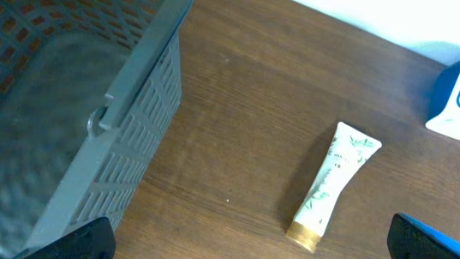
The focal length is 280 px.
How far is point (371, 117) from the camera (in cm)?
50.1
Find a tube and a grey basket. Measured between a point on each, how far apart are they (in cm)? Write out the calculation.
Tube: pixel (354, 146), depth ≈ 45.5 cm
Grey basket: pixel (80, 62), depth ≈ 46.3 cm
Offset across the image ≈ 47.7 cm
Depth offset = 46.3 - 45.5 = 0.8 cm
Straight-line distance = √(offset across the image² + depth offset²) = √(47.7² + 0.8²) = 47.7 cm
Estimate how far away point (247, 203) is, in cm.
44.7
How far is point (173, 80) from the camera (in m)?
0.35
